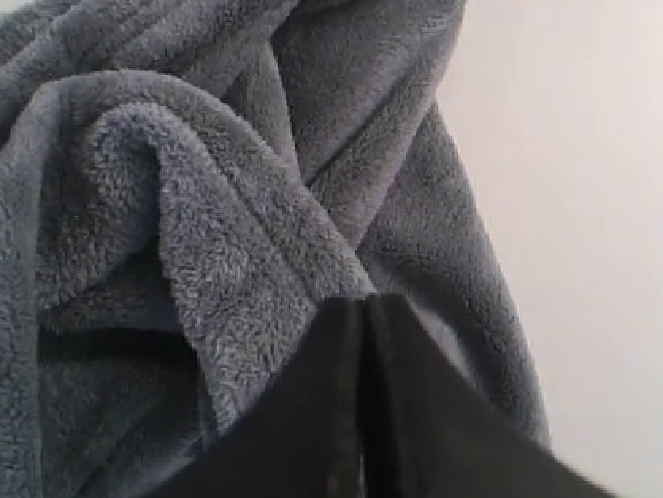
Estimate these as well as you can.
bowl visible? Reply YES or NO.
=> NO
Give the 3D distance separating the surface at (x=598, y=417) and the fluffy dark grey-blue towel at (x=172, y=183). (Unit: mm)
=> 188
